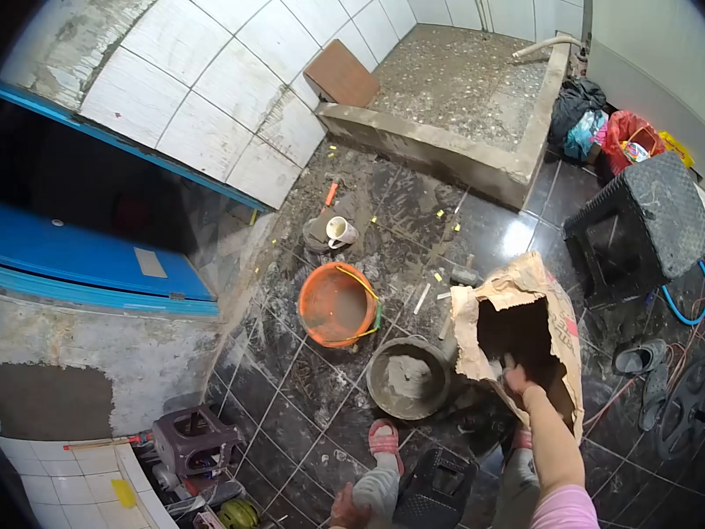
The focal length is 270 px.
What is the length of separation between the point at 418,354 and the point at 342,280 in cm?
40.0

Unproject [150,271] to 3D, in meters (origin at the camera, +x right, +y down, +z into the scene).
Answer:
(-1.057, 0.034, 1.130)

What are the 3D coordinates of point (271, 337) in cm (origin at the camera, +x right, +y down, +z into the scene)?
(-41.0, 36.1, 128.4)

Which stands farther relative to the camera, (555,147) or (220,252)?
(220,252)

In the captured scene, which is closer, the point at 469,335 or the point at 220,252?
the point at 469,335

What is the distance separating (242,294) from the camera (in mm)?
1376

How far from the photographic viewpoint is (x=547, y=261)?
787 millimetres

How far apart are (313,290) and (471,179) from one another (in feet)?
2.407

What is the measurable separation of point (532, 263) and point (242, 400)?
1.543 metres

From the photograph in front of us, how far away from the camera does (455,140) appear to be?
814 mm

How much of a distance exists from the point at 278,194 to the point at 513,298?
3.765 feet

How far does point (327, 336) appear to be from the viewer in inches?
37.61

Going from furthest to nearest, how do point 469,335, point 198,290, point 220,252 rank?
point 220,252 > point 198,290 > point 469,335

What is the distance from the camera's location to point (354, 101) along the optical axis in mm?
1158

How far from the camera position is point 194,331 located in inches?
49.27

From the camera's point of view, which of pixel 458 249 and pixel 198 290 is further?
pixel 198 290

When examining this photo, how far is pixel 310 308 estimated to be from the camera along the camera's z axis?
1015 millimetres

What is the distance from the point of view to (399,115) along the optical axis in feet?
3.538

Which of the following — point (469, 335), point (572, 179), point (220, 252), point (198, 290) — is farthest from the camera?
point (220, 252)

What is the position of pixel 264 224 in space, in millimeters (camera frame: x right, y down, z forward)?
(-451, -202, 1337)

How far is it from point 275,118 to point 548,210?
3.836 ft

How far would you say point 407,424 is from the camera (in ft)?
2.939

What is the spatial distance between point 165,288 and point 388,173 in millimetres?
1268
